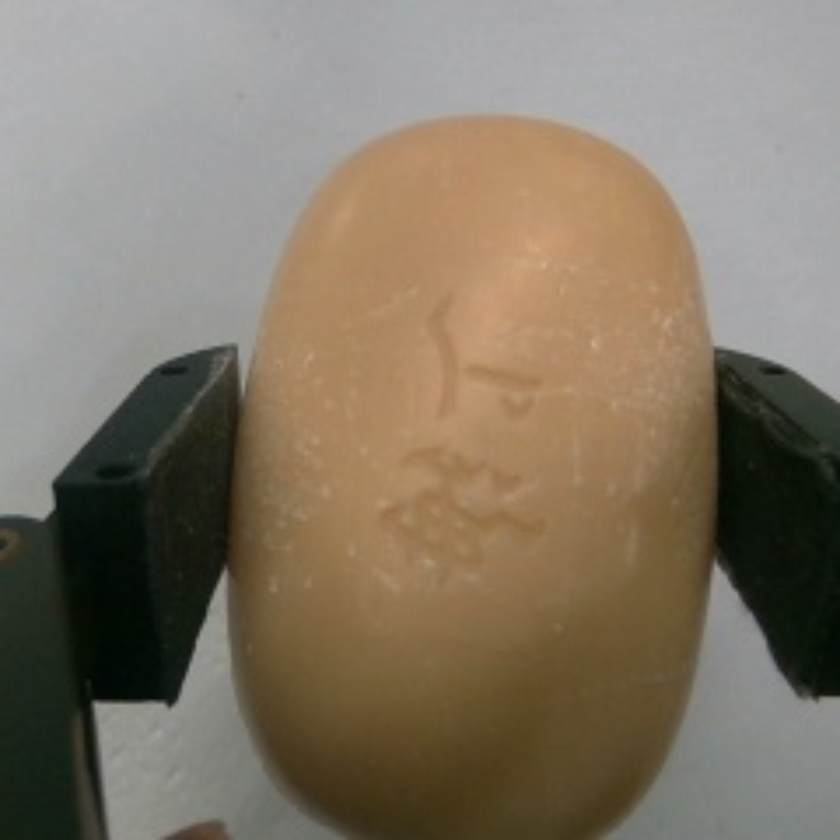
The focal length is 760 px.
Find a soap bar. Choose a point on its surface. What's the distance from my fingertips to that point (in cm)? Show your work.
Where the fingertips would meet: pixel (450, 387), depth ≈ 10.8 cm
Soap bar: pixel (474, 484), depth ≈ 7.8 cm
Forward = object depth − fingertip depth = 7.8 − 10.8 = -3.0 cm
Right of the fingertips ≈ 0.1 cm
Down from the fingertips ≈ 1.1 cm
Total distance = √(forward² + right² + down²) = √((-3.0)² + 0.1² + 1.1²) = 3.2 cm
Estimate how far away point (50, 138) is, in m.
0.185
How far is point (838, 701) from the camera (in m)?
0.149
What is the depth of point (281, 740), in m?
0.083
